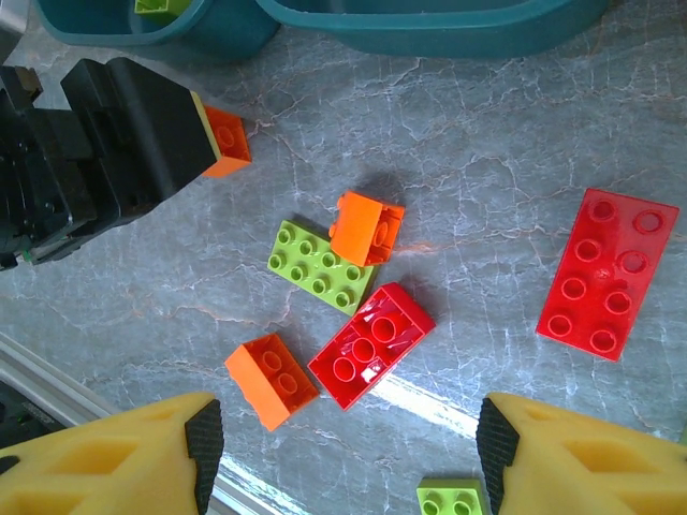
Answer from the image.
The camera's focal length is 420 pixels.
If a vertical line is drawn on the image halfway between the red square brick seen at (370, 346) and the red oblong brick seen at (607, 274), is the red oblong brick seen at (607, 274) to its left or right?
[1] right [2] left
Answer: [1] right
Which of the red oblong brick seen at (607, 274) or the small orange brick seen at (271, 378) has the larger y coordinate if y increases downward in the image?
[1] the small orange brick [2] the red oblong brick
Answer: [1] the small orange brick
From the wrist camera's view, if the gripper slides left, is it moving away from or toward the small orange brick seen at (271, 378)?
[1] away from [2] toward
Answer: [2] toward
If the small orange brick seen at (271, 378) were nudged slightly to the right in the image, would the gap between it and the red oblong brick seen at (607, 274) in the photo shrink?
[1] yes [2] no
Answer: [1] yes
